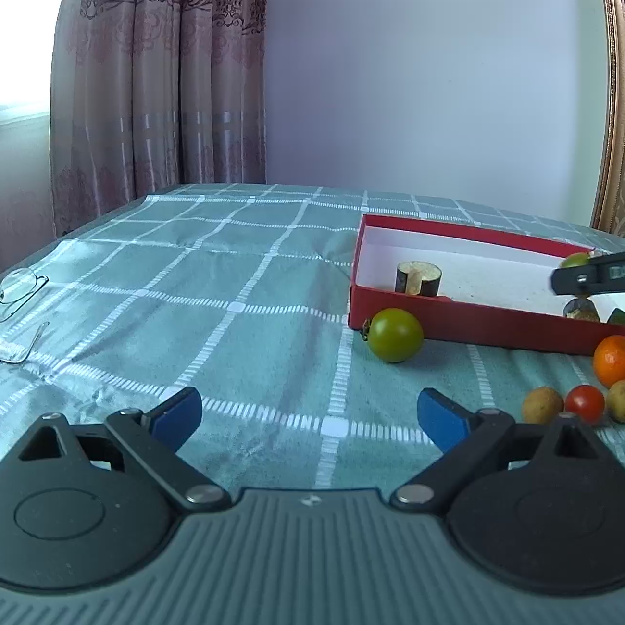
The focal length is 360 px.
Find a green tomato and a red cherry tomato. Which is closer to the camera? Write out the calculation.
Green tomato: at (393, 335), depth ≈ 21.1 cm
Red cherry tomato: at (583, 400), depth ≈ 16.2 cm
Compare the depths: 16.2 < 21.1
Closer: red cherry tomato
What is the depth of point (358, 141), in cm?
116.6
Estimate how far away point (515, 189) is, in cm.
100.9
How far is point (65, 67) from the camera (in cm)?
52.2
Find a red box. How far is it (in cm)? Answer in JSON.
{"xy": [498, 269], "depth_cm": 35.5}
